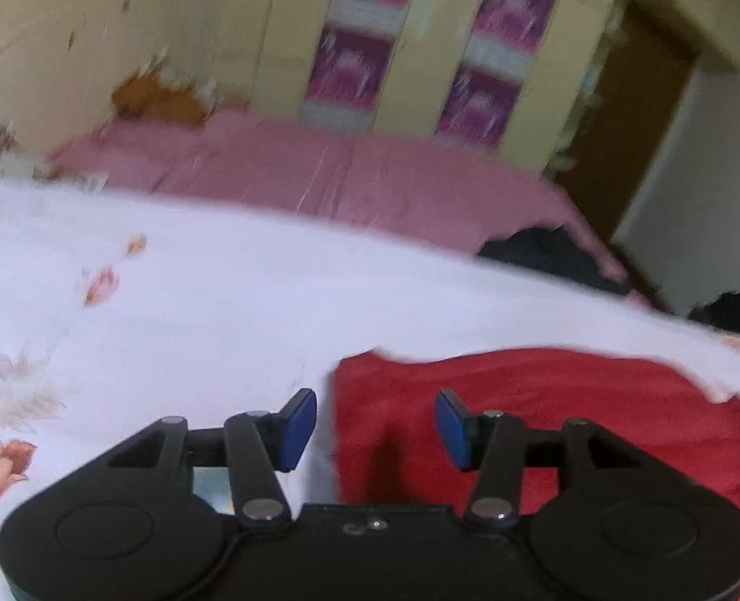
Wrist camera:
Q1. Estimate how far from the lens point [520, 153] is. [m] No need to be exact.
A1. 2.1 meters

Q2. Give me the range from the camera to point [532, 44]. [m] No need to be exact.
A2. 1.7 meters

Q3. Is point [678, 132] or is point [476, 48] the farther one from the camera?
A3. point [678, 132]

